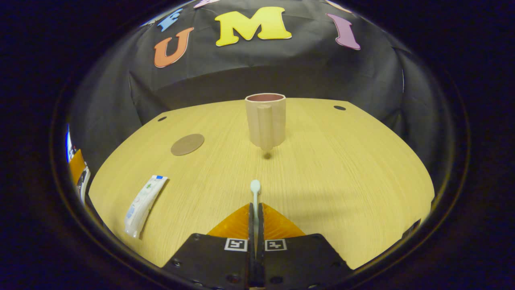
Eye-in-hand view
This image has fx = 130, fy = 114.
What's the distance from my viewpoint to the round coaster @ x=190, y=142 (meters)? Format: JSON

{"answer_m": 0.30}

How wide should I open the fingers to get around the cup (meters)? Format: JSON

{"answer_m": 0.07}

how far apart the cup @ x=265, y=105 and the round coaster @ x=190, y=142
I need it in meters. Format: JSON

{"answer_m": 0.22}

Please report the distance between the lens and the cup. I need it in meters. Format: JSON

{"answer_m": 0.20}

